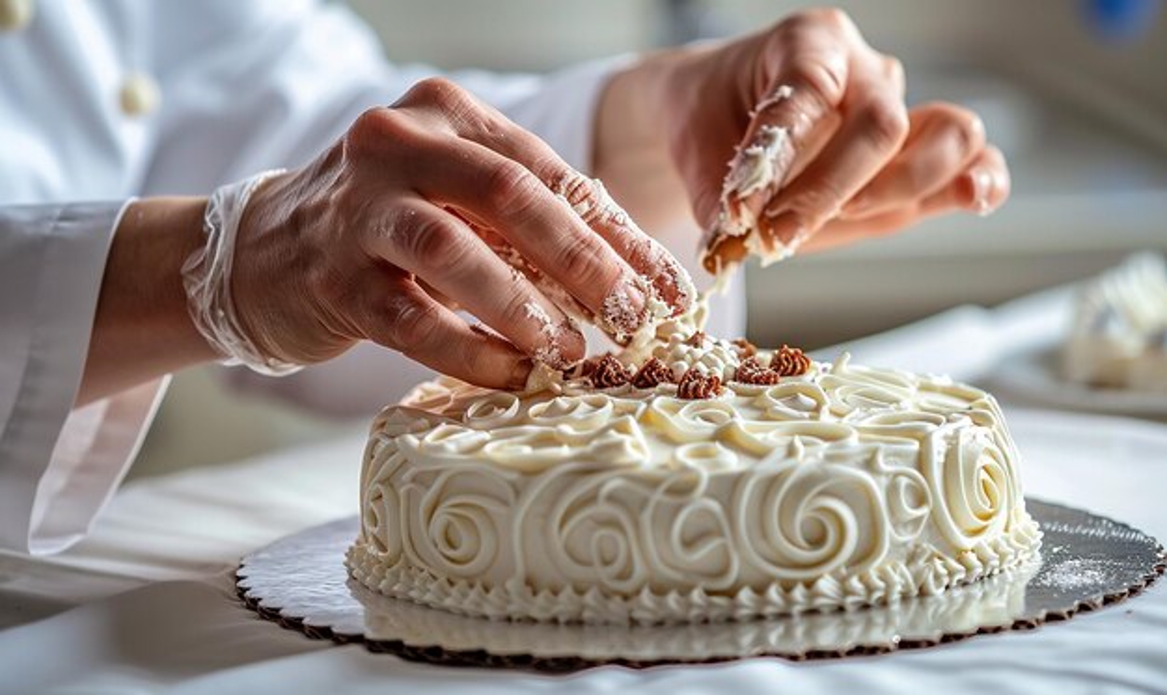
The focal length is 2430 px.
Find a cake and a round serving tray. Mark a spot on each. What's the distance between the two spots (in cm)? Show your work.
Cake: at (688, 490), depth: about 77.9 cm
Round serving tray: at (834, 634), depth: about 74.9 cm
Gap in the image plane: about 6.1 cm
Depth gap = 77.9 - 74.9 = 3.0 cm
Distance = sqrt(gap in the image plane^2 + depth gap^2) = sqrt(6.1^2 + 3.0^2) = 6.8 cm
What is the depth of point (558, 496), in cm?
78.8
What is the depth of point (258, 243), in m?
0.871
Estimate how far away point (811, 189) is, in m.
0.963
